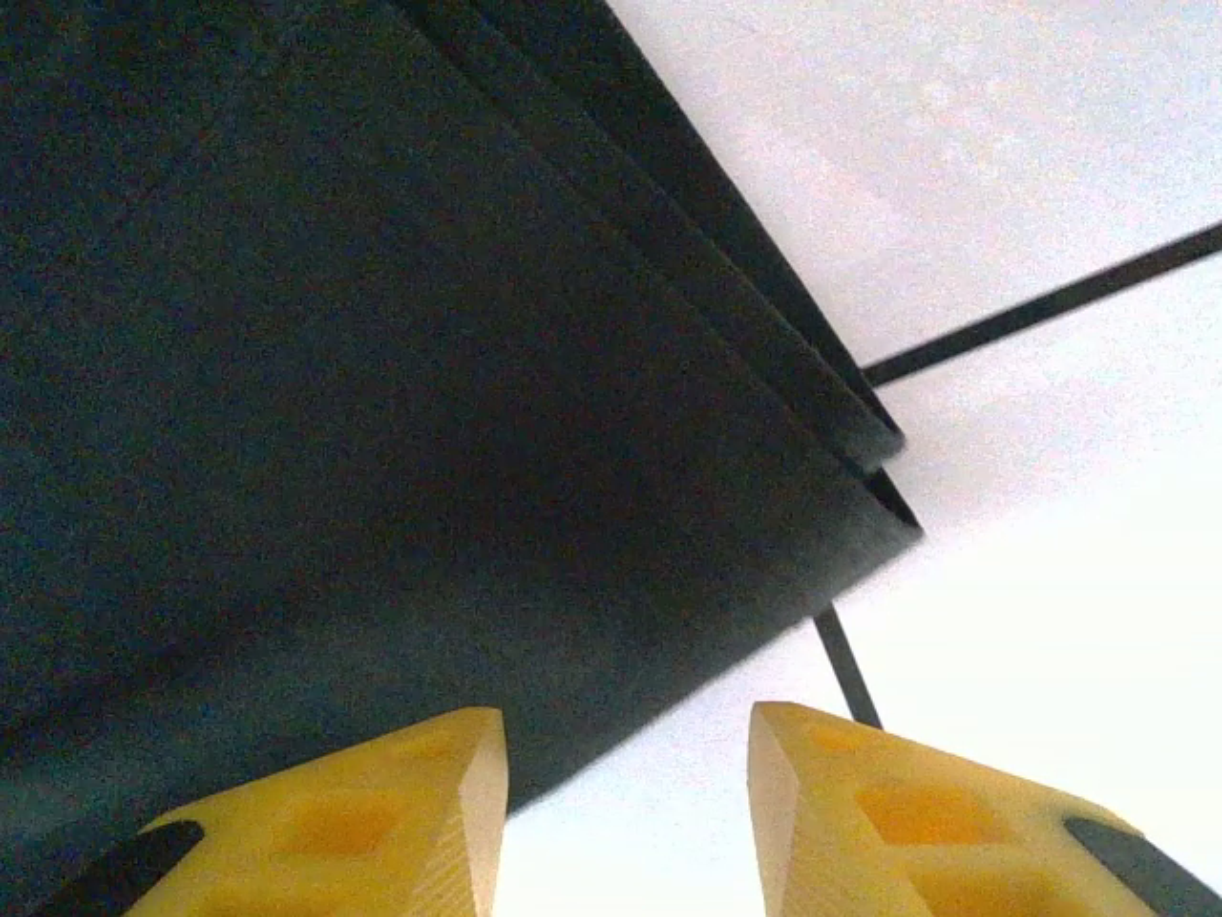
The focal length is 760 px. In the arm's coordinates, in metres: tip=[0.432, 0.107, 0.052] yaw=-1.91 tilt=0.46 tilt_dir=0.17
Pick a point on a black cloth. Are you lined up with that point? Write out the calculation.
Black cloth: at (426, 396)
Spot straight below the gripper: (677, 649)
Offset right in the image ≈ -0.046 m
Offset up in the image ≈ 0.045 m
Image right, in the arm's axes = (cos(yaw), sin(yaw)) = (cos(-1.91), sin(-1.91)) = (-0.333, -0.943)
Image up, in the arm's axes = (-sin(yaw), cos(yaw)) = (0.943, -0.333)
Move = offset right × image right + offset up × image up = -0.046 × (-0.333, -0.943) + 0.045 × (0.943, -0.333) = (0.058, 0.028) m
Goal = tip + move = (0.432, 0.107) + (0.058, 0.028) = (0.490, 0.135) m
Length of the move = √(0.058² + 0.028²) = 0.064 m
Lined up (within 0.02 m)? 0.064 ≥ 0.02, so no
